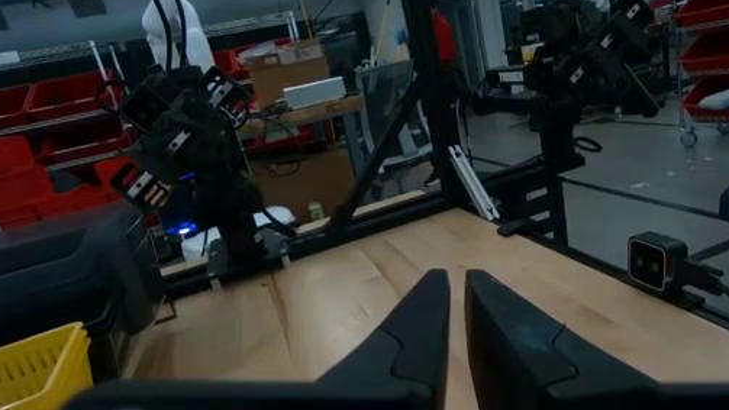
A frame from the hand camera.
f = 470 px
distance gripper fingertips→the yellow basket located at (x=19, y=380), in centimeters? Reply in plain English. Looks like 40.8 centimetres.
